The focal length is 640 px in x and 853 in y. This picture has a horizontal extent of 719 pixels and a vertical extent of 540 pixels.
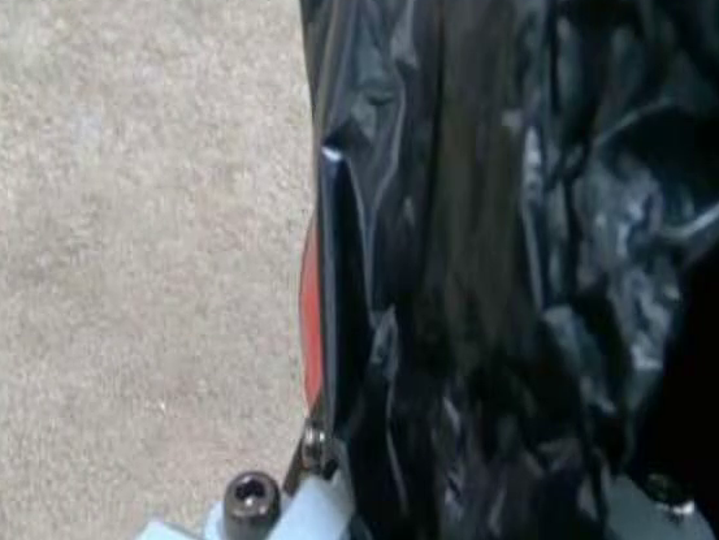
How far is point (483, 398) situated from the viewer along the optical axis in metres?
0.097

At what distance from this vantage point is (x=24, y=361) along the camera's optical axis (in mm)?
395

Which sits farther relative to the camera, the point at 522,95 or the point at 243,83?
the point at 243,83

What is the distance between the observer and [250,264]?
1.547 ft

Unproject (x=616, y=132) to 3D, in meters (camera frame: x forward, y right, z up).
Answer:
(0.090, 0.037, 0.015)

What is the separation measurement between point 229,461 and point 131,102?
216 millimetres

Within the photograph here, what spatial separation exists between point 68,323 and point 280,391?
0.479 feet

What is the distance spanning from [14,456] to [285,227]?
22.1 cm

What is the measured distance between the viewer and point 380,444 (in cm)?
10.8

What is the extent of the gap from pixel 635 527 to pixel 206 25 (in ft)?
1.592

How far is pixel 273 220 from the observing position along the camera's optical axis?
1.609 feet

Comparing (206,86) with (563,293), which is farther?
(206,86)

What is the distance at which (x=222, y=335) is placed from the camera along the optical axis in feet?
1.470

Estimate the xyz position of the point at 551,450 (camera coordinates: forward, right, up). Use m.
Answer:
(0.094, 0.029, -0.020)

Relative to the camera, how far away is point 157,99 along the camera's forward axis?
48.6cm

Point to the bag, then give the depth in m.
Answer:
(533, 224), 0.090 m

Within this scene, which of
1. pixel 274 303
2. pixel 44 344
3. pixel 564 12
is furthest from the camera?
pixel 274 303

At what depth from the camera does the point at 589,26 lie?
88mm
